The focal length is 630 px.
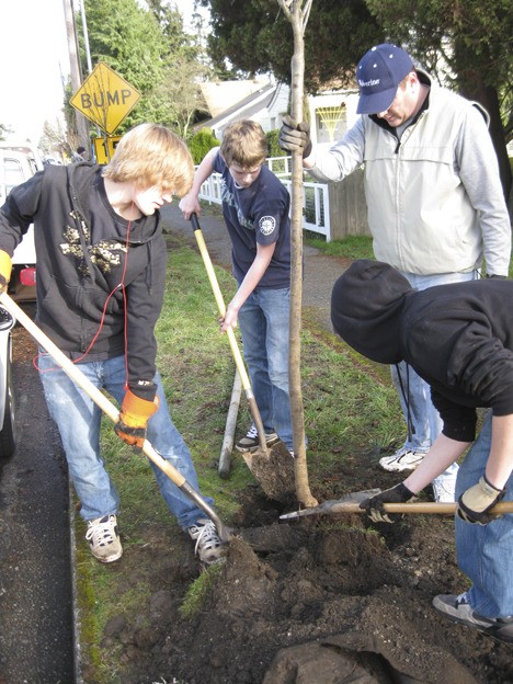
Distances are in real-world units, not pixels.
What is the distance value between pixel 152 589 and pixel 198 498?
45 centimetres

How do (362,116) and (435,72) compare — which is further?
(435,72)

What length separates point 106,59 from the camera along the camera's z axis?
48281 millimetres

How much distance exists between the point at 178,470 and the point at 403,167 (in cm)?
181

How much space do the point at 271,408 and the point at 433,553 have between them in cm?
151

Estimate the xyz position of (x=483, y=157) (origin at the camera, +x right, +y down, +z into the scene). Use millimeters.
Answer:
(1025, -832, 2855)

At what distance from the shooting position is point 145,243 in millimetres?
2689

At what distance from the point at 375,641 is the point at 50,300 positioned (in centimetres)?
182

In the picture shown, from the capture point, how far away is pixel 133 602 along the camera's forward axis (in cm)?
276

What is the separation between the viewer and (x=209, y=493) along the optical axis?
356 cm

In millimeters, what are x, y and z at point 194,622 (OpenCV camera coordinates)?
(-243, 1097, 2482)

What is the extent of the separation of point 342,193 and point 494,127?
8.67 ft

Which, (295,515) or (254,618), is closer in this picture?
(254,618)

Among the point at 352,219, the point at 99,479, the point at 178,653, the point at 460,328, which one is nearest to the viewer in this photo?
the point at 460,328

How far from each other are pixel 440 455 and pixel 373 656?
74 centimetres

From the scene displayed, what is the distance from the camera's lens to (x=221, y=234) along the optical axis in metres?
14.3

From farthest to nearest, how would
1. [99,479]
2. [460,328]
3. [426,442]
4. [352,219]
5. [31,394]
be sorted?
[352,219]
[31,394]
[426,442]
[99,479]
[460,328]

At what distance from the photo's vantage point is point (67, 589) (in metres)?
3.19

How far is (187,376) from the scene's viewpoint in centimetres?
543

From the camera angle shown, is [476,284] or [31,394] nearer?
[476,284]

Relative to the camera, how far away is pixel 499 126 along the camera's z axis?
984 centimetres

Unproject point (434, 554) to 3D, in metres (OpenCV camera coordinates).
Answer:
(0.80, 0.95, 2.83)

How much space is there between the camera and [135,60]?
49.8 meters
